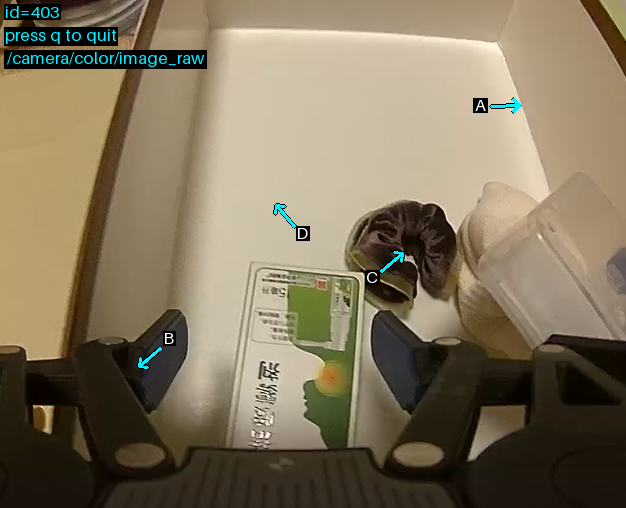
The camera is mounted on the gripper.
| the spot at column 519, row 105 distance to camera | 32.2 centimeters |
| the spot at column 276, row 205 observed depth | 27.6 centimeters |
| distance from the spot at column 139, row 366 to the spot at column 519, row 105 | 32.3 centimeters |
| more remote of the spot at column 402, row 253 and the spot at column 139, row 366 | the spot at column 402, row 253 |
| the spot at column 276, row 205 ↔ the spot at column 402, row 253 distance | 8.3 centimeters |
